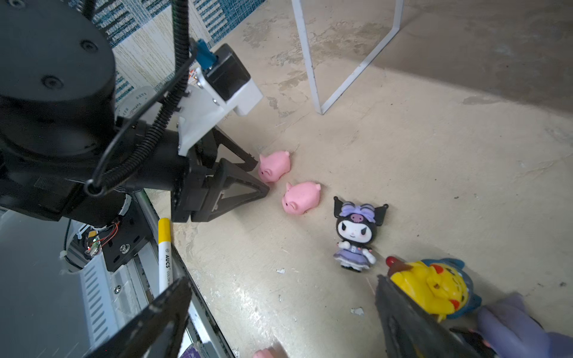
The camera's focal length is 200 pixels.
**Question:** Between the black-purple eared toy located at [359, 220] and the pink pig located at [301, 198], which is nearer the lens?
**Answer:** the black-purple eared toy

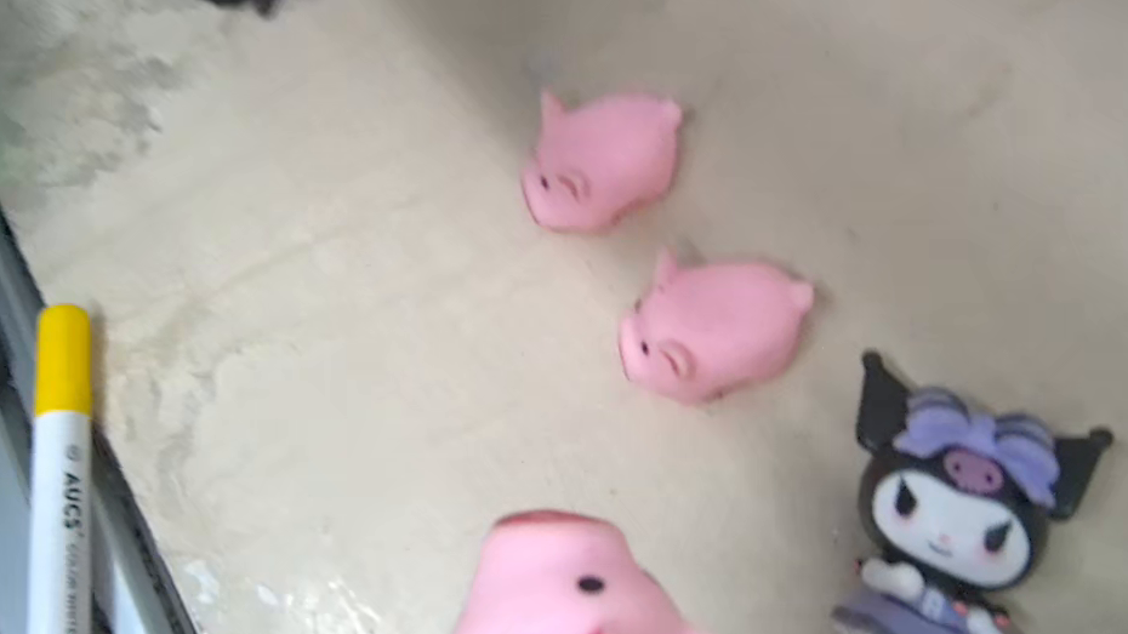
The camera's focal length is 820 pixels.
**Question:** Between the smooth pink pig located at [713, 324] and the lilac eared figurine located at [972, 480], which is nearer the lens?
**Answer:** the lilac eared figurine

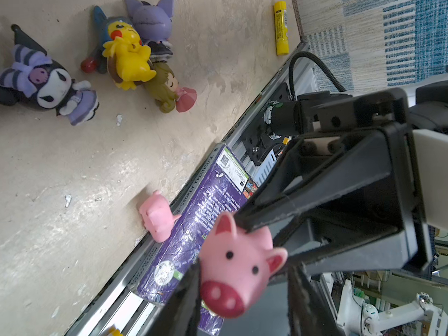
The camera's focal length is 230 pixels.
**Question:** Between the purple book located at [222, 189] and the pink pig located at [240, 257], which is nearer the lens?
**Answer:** the pink pig

